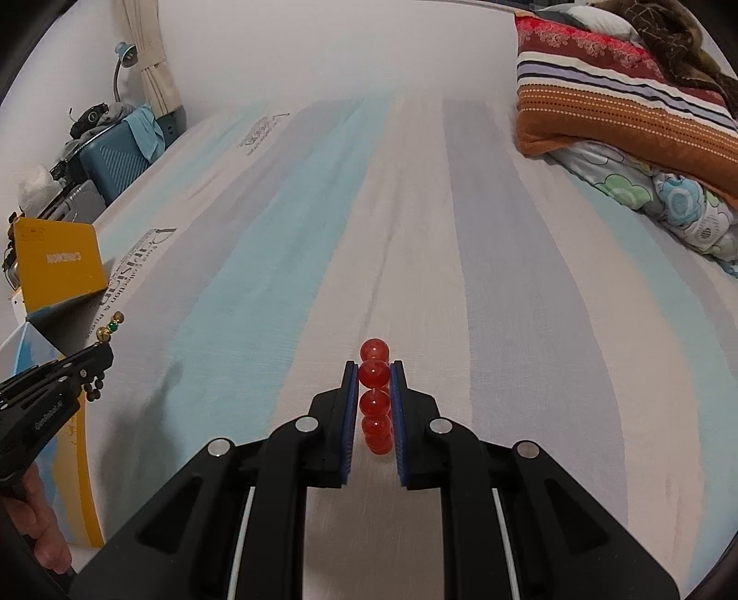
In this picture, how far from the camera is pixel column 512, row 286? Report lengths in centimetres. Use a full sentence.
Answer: The range from the camera to pixel column 512, row 286 is 28.2 cm.
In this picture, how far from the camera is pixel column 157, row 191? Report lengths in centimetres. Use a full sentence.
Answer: The range from the camera to pixel column 157, row 191 is 54.7 cm.
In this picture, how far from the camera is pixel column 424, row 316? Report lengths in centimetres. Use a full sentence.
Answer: The range from the camera to pixel column 424, row 316 is 26.1 cm.
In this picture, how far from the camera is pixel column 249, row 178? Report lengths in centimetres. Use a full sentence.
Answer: The range from the camera to pixel column 249, row 178 is 50.9 cm.
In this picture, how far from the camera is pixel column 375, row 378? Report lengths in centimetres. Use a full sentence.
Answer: The range from the camera to pixel column 375, row 378 is 12.1 cm.
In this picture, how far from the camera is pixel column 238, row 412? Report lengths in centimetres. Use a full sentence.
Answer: The range from the camera to pixel column 238, row 412 is 20.2 cm.
